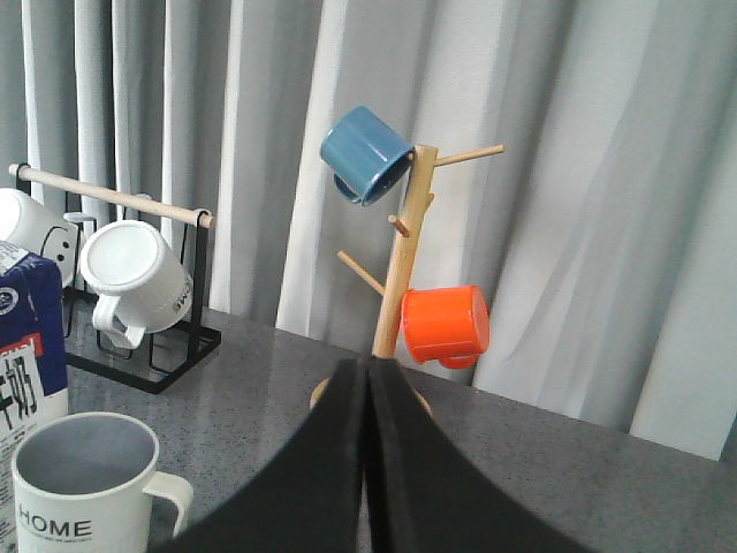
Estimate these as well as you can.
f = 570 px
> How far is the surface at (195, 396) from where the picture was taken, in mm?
About 589mm.
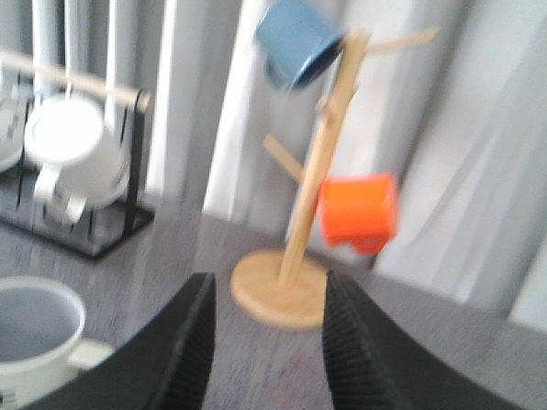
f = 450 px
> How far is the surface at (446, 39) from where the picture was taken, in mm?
About 536mm.
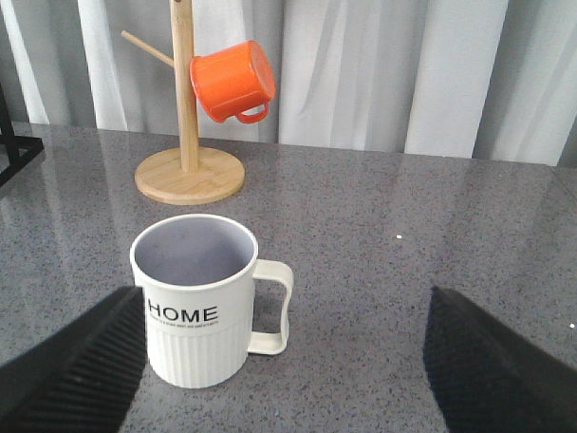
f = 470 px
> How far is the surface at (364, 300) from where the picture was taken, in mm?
About 420mm.
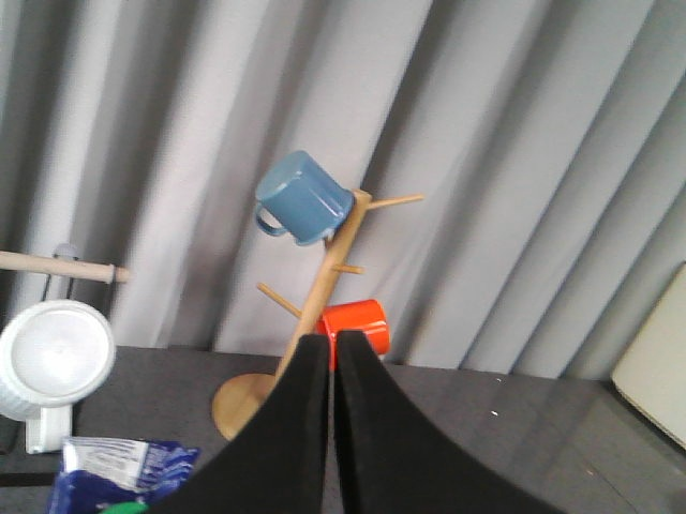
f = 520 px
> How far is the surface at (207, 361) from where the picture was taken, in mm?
About 661mm.
